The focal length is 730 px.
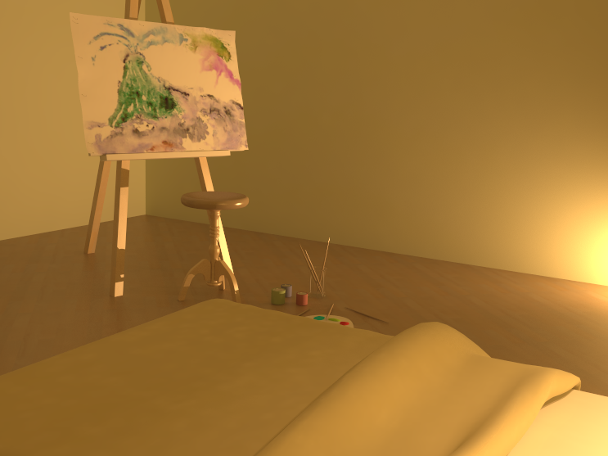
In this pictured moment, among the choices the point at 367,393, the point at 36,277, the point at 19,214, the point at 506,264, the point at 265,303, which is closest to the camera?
the point at 367,393

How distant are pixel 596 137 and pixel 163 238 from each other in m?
3.04

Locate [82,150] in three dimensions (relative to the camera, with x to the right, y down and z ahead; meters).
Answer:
(-1.69, -0.59, 5.61)

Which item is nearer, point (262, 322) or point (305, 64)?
point (262, 322)

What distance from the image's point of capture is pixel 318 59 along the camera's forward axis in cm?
523

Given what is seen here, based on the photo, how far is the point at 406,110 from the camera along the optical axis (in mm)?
4946

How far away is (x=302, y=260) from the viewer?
189 inches

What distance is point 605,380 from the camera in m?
2.91

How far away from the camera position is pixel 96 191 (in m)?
4.62

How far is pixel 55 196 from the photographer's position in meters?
5.44

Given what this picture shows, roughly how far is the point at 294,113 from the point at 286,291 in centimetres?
189

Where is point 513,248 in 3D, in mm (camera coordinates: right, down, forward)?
(1370, 134, 4698)

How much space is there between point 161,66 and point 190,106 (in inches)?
10.5

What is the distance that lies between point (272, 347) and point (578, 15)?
3322mm

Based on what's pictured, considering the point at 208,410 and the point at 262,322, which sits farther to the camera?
the point at 262,322

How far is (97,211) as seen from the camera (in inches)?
184

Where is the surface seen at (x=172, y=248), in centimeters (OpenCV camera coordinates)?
(-90, 14, 503)

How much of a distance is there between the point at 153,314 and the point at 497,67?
2.65 meters

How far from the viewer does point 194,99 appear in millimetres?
4167

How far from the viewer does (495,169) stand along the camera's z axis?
4.68 metres

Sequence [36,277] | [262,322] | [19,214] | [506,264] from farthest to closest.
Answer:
[19,214]
[506,264]
[36,277]
[262,322]

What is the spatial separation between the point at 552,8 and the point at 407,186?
4.82 ft

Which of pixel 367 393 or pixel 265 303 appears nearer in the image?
pixel 367 393
